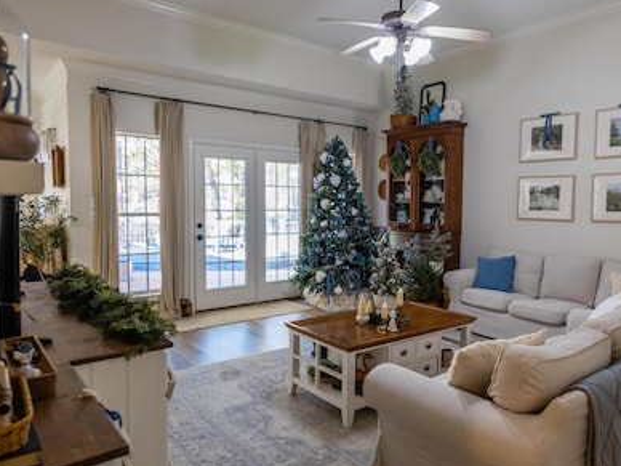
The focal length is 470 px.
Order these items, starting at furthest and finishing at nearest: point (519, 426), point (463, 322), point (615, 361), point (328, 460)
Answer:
point (463, 322) → point (328, 460) → point (615, 361) → point (519, 426)

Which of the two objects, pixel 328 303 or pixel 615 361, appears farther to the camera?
pixel 328 303

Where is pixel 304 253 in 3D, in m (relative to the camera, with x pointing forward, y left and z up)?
(6.40, 0.05, -0.28)

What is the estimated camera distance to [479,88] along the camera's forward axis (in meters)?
5.76

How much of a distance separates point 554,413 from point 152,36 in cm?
491

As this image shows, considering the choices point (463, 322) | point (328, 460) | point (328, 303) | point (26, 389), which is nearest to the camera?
point (26, 389)

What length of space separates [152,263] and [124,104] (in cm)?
185

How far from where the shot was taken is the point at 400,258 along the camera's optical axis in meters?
6.08

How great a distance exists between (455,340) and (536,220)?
1.79 m

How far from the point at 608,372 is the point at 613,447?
0.93 feet

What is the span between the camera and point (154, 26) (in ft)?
16.2

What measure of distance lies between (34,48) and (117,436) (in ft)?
15.0

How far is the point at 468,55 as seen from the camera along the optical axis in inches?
230

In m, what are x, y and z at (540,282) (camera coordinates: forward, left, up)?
(4.77, -2.44, -0.52)

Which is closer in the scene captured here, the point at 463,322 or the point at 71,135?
the point at 463,322

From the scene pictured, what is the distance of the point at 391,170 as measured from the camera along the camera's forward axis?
21.5 ft

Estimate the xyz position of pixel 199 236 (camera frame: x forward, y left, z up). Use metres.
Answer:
(6.05, 1.37, -0.04)

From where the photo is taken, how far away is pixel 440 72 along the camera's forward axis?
6218 millimetres

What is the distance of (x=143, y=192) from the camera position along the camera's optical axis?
18.8ft

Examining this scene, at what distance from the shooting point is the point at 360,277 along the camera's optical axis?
20.5 ft

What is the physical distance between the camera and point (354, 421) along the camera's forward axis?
3.11 metres

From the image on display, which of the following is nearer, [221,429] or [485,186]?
[221,429]

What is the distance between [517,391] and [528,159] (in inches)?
166
